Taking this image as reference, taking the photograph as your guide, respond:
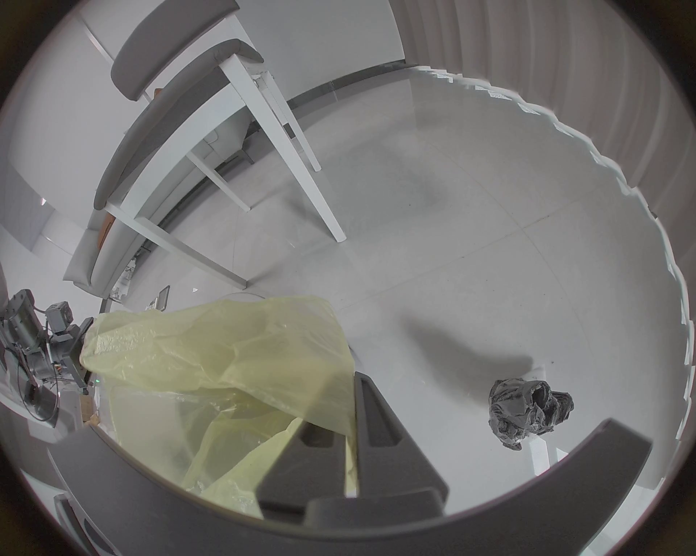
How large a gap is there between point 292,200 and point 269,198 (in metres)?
0.14

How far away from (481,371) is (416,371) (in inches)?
4.69

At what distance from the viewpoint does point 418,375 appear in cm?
30.6

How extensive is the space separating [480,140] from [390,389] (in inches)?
31.64

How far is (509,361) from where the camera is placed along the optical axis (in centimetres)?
25.7

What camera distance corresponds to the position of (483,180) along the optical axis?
16.25 inches

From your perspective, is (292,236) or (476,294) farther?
(292,236)

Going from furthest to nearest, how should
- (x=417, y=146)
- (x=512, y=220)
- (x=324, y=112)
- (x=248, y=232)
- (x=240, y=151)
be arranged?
(x=324, y=112), (x=240, y=151), (x=248, y=232), (x=417, y=146), (x=512, y=220)

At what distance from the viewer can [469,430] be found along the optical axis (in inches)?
9.24

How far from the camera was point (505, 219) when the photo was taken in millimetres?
354

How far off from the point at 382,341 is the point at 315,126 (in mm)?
1172

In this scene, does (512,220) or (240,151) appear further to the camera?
(240,151)

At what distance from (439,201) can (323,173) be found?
43.3 centimetres

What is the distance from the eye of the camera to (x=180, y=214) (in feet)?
3.77

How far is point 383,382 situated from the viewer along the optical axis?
0.32 m

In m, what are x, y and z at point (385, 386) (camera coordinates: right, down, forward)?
(0.069, 0.198, 0.316)

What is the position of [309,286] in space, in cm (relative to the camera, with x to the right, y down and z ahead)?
(-9.6, 1.8, 45.5)

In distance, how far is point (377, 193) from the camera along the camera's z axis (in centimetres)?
50.6

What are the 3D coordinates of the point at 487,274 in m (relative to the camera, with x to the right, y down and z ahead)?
(0.283, -0.009, 0.328)

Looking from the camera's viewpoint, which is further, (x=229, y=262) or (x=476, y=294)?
(x=229, y=262)

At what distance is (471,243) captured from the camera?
364mm

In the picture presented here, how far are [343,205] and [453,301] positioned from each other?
15.32 inches

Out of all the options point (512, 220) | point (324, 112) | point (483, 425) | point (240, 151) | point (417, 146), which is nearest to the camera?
point (483, 425)
